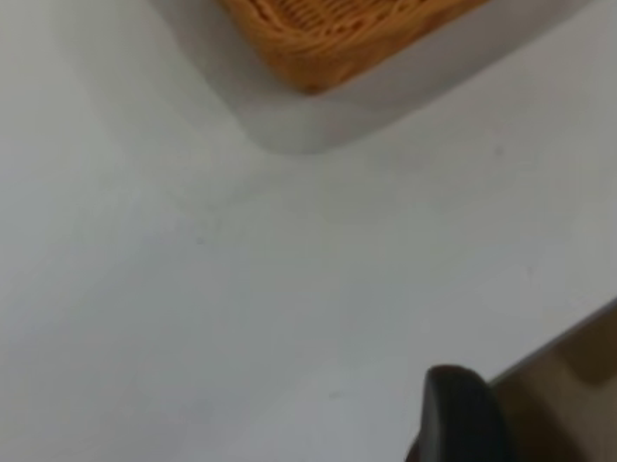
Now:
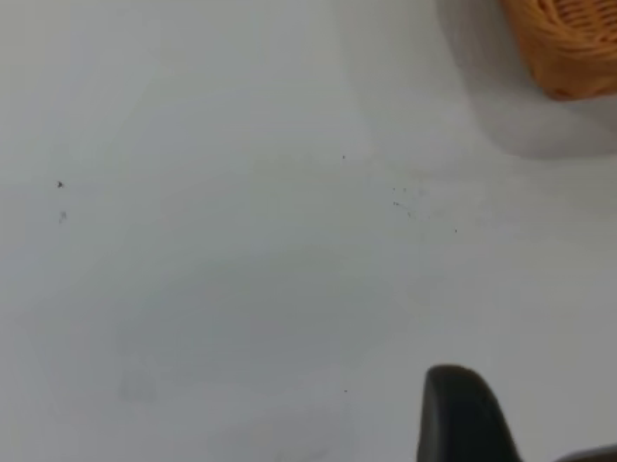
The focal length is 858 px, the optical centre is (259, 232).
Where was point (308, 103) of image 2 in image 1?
[82, 167]
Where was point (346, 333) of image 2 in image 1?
[190, 381]
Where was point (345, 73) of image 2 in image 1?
[109, 127]
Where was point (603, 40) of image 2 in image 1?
[328, 32]
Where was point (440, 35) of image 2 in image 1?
[188, 64]
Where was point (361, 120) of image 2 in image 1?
[140, 167]
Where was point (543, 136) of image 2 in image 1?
[311, 131]
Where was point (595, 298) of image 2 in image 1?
[404, 266]
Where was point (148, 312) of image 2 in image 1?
out of view
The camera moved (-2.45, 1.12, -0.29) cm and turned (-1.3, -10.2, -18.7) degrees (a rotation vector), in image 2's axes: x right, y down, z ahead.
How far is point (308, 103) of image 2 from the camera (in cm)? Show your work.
Same point in image 1: (82, 167)
Lens distortion: small
With the camera's turn undone = (82, 167) rotated by (1.3, 10.2, 18.7) degrees = (267, 121)
Shift in x = 267 - 308 = -41 px
Pixels from centre = 267 - 259 = 8 px
Depth = (focal length × move right - pixels from centre × move ahead) / shift = (858 × (-2.45) - 8 × (-0.29)) / (-41) = (-2102.1 - (-2.32)) / (-41) = -2099.78 / (-41) = 51.2 cm
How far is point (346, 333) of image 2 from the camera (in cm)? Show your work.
Same point in image 1: (190, 381)
Lens distortion: small
With the camera's turn undone = (190, 381) rotated by (1.3, 10.2, 18.7) degrees = (300, 356)
Shift in x = 300 - 346 = -46 px
Pixels from centre = 300 - 259 = 41 px
Depth = (focal length × move right - pixels from centre × move ahead) / shift = (858 × (-2.45) - 41 × (-0.29)) / (-46) = (-2102.1 - (-11.89)) / (-46) = -2090.21 / (-46) = 45.4 cm
